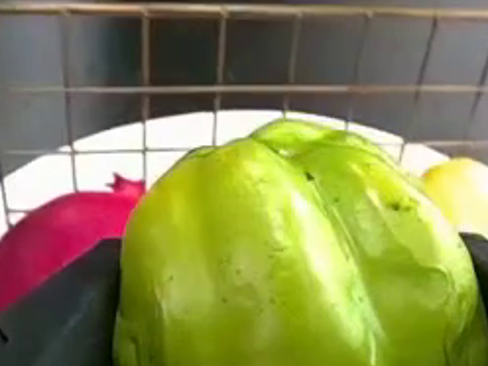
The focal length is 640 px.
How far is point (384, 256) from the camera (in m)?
0.084
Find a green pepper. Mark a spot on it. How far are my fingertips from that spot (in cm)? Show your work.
Where the fingertips would meet: pixel (310, 273), depth ≈ 10.9 cm
Green pepper: pixel (302, 317), depth ≈ 7.7 cm
Ahead = object depth − fingertip depth = 7.7 − 10.9 = -3.2 cm
Right of the fingertips ≈ -0.4 cm
Down from the fingertips ≈ 0.0 cm
Straight-line distance = √(ahead² + right² + down²) = √((-3.2)² + (-0.4)² + 0.0²) = 3.2 cm
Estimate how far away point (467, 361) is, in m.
0.084
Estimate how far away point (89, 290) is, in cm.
8.4
